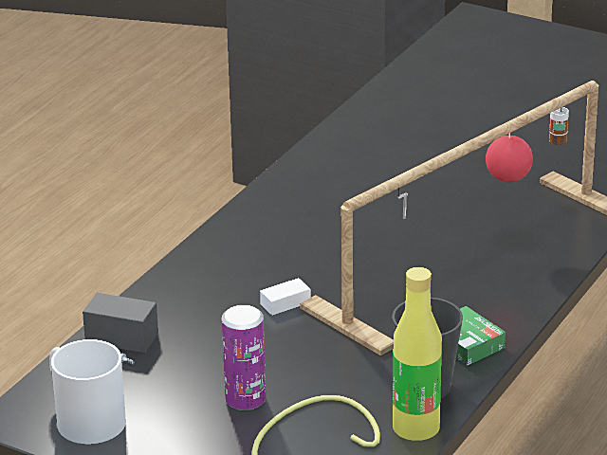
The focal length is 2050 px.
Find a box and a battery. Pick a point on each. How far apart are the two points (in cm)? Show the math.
Box: pixel (121, 321), depth ≈ 274.2 cm
Battery: pixel (559, 126), depth ≈ 295.7 cm
Difference across the image ≈ 67.1 cm
Depth difference = 295.7 - 274.2 = 21.5 cm
Total distance = √(difference across the image² + depth difference²) = √(67.1² + 21.5²) = 70.5 cm
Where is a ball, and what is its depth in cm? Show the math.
Position in the image: (508, 158)
Edge pixels: (486, 158), (532, 158)
Size in pixels = 532 - 486 = 46 px
Real size ≈ 6.5 cm
Depth = focal length × real size / size in pixels = 2050 × 6.5 / 46 = 289.7 cm
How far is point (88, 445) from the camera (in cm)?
258.7
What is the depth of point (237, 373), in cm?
260.9
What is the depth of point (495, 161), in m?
2.883
